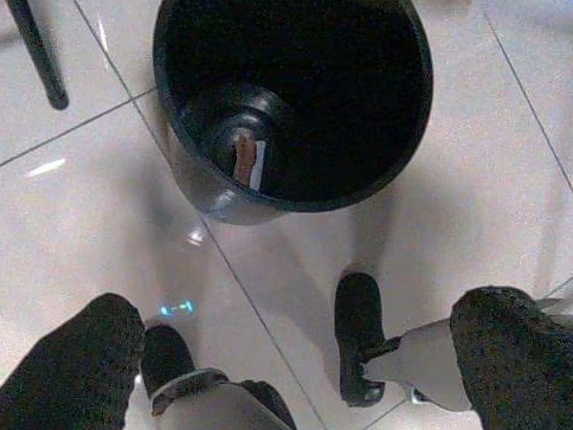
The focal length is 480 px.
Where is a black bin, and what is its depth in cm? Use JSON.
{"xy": [296, 96], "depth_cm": 63.6}
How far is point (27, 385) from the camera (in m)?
0.070
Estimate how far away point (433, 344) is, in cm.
46.9
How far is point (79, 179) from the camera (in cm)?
60.3
